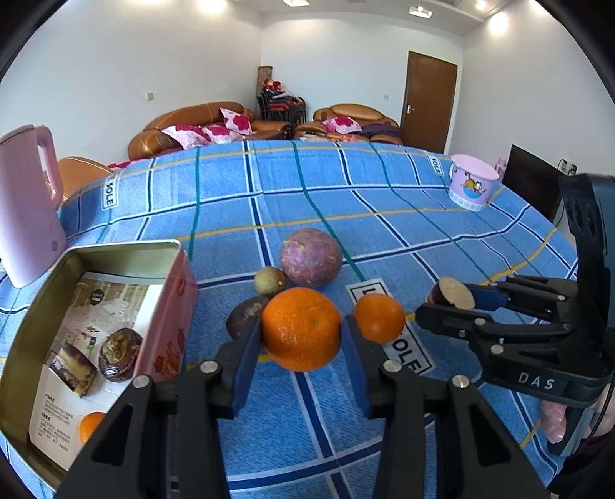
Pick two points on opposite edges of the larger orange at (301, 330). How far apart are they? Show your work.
Actual size ≈ 4.5 cm
Edges: (301, 287), (301, 371)
Apparent size = 371 - 287 = 84 px
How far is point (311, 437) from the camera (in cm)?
10.6
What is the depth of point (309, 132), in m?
2.921
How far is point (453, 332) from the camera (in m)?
0.117
